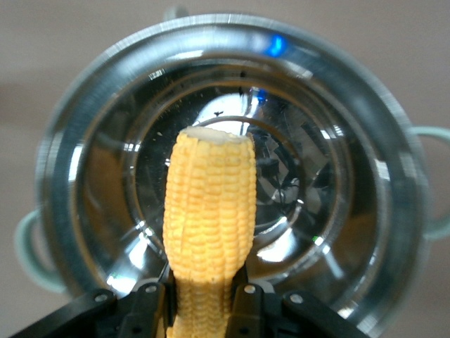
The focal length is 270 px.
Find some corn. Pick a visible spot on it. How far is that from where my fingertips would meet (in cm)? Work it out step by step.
Where the fingertips would meet: at (208, 269), depth ≈ 16.4 cm
Corn: at (209, 204), depth ≈ 11.7 cm
Forward = object depth − fingertip depth = 11.7 − 16.4 = -4.7 cm
Right of the fingertips ≈ 0.4 cm
Down from the fingertips ≈ -4.5 cm
Total distance = √(forward² + right² + down²) = √((-4.7)² + 0.4² + (-4.5)²) = 6.5 cm
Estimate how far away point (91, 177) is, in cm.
19.3
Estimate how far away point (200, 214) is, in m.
0.118
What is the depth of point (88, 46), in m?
0.278
